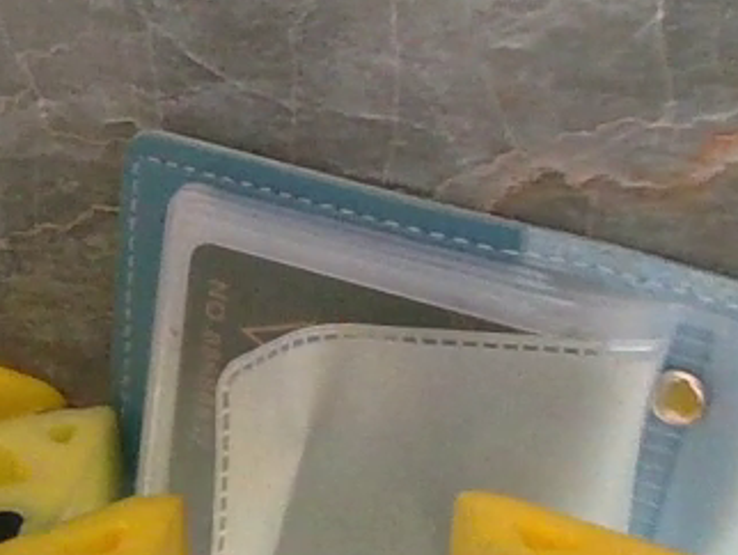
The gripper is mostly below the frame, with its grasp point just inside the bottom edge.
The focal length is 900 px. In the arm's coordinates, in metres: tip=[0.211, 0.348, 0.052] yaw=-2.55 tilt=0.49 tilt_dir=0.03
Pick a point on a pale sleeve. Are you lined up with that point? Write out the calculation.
Pale sleeve: at (445, 413)
Where the gripper would land: (403, 428)
Error right in the image: about 0.005 m
Error up in the image: about 0.002 m
Image right, in the arm's axes = (cos(yaw), sin(yaw)) = (cos(-2.55), sin(-2.55)) = (-0.830, -0.558)
Image up, in the arm's axes = (-sin(yaw), cos(yaw)) = (0.558, -0.830)
Move = error right * image right + error up * image up = 0.005 * (-0.830, -0.558) + 0.002 * (0.558, -0.830) = (-0.003, -0.004) m
Goal = tip + move = (0.211, 0.348) + (-0.003, -0.004) = (0.208, 0.344) m
Length of the move = sqrt((-0.003)^2 + (-0.004)^2) = 0.005 m
Lined up (within 0.02 m)? 0.005 < 0.02, so yes
